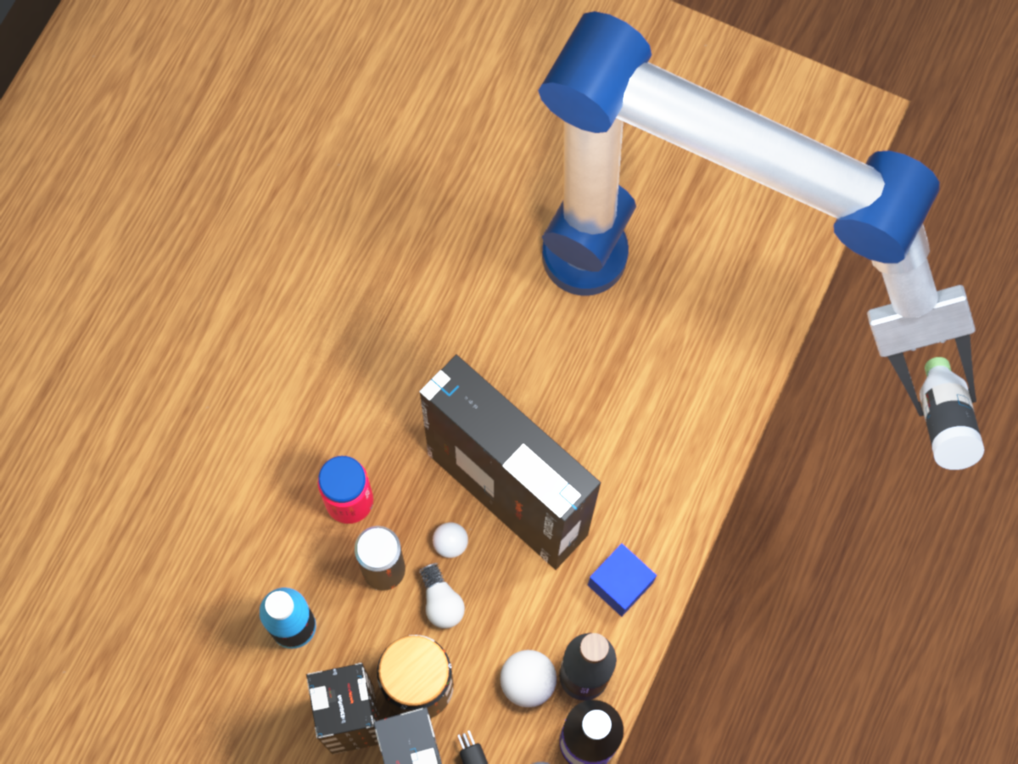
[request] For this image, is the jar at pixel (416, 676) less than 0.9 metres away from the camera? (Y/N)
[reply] N
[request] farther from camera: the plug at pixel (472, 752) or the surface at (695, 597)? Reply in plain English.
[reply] The surface at (695, 597), by depth.
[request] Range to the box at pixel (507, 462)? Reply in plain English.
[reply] About 1.94 metres.
